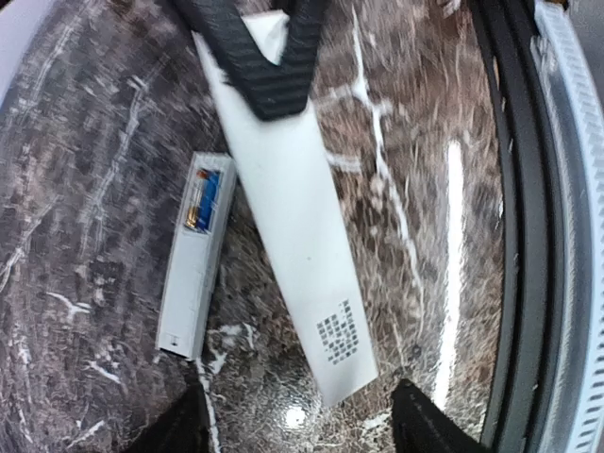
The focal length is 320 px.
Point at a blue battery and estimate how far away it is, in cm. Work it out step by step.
Pixel: (212, 176)
Endpoints: (204, 231), (212, 171)
Size in the image = sqrt((212 - 204)^2 + (231 - 171)^2) = 61 px
True size: about 4.4 cm
Distance from the camera = focal length * true size / size in the image = 320 * 4.4 / 61 = 23.1 cm
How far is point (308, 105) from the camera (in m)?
0.089
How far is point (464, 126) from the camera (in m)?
0.221
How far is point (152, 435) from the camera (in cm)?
6.1
